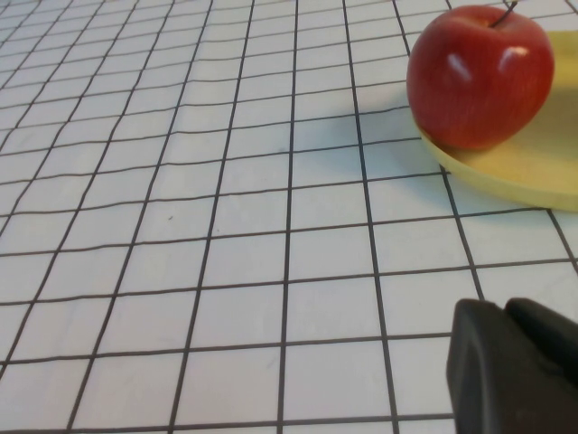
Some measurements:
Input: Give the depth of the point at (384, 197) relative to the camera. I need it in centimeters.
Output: About 32.8 centimeters.
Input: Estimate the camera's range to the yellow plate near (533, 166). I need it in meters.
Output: About 0.323 meters.
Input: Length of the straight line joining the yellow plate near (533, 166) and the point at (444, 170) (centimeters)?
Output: About 4.9 centimeters.
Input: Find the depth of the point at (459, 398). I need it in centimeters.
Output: About 8.6 centimeters.
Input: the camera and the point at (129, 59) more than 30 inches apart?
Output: No.
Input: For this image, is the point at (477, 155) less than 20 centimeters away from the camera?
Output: No.
